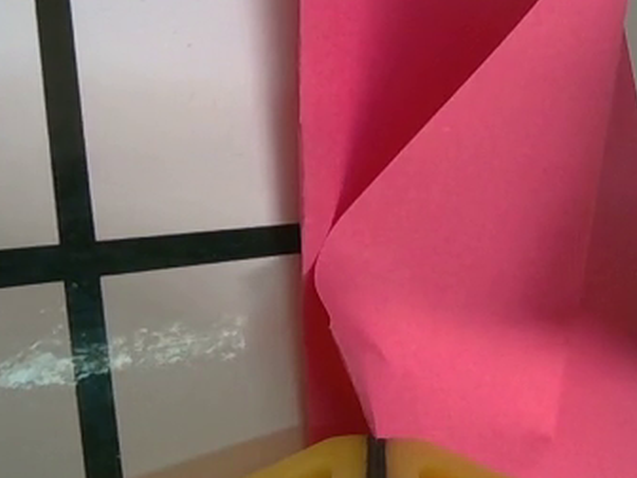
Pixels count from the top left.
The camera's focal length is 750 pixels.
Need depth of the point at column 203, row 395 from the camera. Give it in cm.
9.1 centimeters
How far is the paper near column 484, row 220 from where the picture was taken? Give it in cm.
11.0 centimeters
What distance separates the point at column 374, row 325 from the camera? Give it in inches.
4.0 inches
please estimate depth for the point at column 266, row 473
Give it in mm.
83 millimeters
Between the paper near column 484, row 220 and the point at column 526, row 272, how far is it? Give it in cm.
1.2 centimeters
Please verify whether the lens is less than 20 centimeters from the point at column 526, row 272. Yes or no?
Yes
